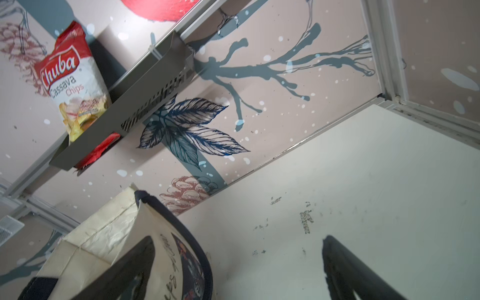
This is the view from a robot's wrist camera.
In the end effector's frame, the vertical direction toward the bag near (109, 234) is down.
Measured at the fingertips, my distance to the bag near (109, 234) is 35 cm.
